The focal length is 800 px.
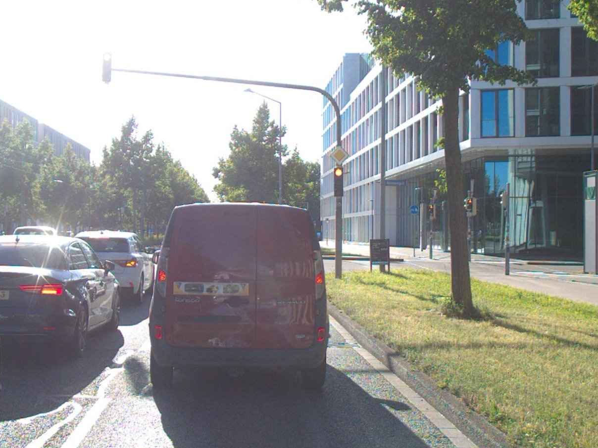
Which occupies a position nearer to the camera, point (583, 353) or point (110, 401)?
point (110, 401)

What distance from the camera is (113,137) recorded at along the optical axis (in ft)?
225

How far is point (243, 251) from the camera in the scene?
293 inches

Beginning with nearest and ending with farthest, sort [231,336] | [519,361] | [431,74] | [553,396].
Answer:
[553,396]
[231,336]
[519,361]
[431,74]

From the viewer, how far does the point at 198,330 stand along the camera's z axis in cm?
741

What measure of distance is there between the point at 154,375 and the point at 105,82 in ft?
52.6

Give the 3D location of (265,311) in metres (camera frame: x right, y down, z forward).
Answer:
(-0.32, 0.78, 7.44)

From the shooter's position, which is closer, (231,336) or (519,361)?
(231,336)

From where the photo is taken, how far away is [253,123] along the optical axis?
68597 millimetres

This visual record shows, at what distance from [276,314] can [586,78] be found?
46.3 m

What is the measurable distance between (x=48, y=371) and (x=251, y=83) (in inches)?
630

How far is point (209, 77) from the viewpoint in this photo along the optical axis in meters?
23.4

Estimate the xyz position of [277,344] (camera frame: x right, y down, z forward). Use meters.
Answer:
(-0.20, 1.07, 7.45)

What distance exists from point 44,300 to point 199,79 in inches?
608

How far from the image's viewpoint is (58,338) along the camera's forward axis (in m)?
8.75

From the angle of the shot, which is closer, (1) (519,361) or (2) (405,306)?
(1) (519,361)

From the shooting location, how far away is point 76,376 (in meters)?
8.35

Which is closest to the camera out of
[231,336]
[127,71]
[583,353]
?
[231,336]

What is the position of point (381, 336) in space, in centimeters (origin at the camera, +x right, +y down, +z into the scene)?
(113, 148, 1104)

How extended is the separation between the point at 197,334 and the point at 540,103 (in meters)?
46.0

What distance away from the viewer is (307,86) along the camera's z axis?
23.7 metres

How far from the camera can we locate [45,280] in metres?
8.80

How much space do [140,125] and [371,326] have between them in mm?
59477
